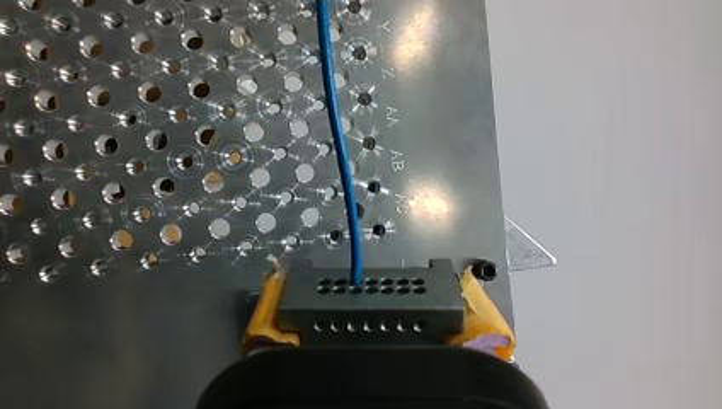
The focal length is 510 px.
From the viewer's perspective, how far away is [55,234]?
0.212 metres

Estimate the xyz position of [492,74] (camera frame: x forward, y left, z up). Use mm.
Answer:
(269, -68, 76)

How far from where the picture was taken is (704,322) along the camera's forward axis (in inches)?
12.07

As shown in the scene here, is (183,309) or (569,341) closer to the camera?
(183,309)

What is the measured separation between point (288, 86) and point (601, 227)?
187mm

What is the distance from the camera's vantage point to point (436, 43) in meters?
0.236

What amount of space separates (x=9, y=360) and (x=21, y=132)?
3.70 inches

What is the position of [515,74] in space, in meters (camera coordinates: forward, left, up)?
(0.272, -0.080, 0.077)

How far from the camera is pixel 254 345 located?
0.368 feet

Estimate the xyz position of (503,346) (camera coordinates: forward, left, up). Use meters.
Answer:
(0.113, -0.031, -0.028)

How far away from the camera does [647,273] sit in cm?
29.5

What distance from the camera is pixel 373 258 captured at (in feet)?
0.776

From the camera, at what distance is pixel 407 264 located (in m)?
0.239

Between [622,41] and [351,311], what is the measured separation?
25.7 centimetres

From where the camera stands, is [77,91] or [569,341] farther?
[569,341]

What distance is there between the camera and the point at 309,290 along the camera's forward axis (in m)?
0.118

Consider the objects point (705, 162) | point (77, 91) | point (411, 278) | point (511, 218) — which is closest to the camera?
point (411, 278)

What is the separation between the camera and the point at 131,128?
21.5 centimetres

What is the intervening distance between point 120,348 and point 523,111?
226 millimetres

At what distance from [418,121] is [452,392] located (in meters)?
0.175

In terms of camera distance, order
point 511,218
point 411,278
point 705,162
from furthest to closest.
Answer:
1. point 705,162
2. point 511,218
3. point 411,278

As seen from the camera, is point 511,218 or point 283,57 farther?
point 511,218

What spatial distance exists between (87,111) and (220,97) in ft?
0.175
